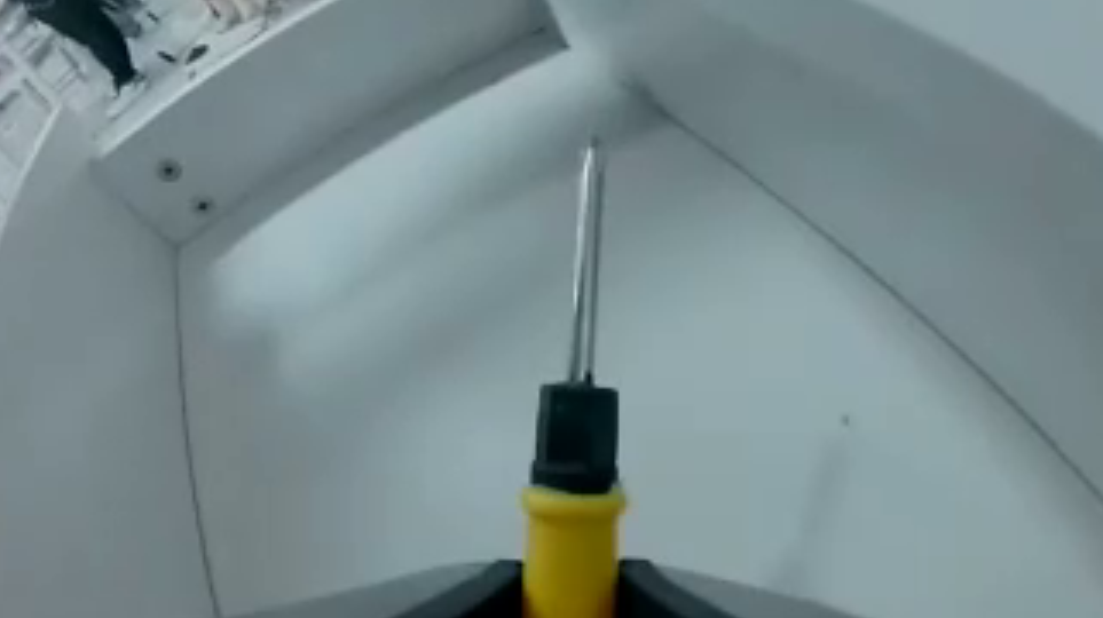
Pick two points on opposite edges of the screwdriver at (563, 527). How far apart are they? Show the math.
Actual size ≈ 1.7 cm
Endpoints: (526, 527), (615, 529)
Apparent size = √((615 − 526)² + (529 − 527)²) = 89 px
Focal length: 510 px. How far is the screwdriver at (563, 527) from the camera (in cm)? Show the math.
Distance from the camera = focal length × actual size / apparent size = 510 × 1.7 / 89 = 9.7 cm
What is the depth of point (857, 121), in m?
0.148
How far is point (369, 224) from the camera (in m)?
0.263
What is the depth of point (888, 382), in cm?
16.6
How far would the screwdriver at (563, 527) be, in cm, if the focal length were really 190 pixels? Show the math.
Distance from the camera = focal length × actual size / apparent size = 190 × 1.7 / 89 = 3.6 cm
